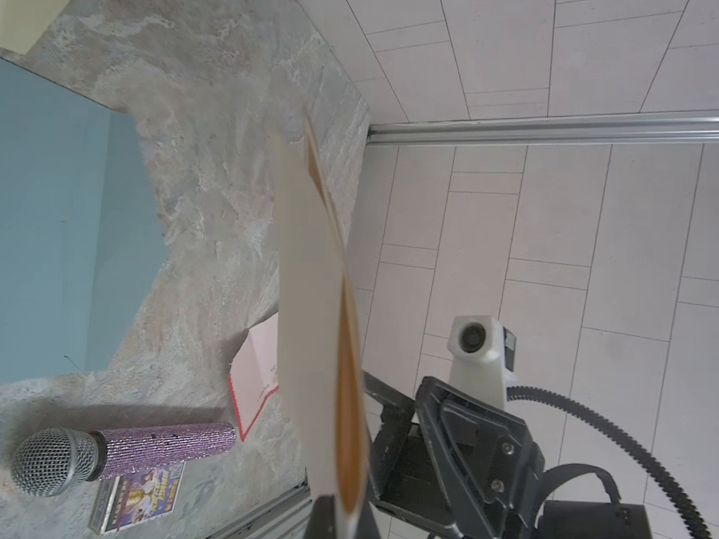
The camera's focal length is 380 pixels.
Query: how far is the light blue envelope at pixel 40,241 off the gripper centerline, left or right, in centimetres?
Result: left 24.0 cm
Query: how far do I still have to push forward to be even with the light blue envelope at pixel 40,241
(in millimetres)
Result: 224 mm
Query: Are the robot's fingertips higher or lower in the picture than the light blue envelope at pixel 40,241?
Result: lower
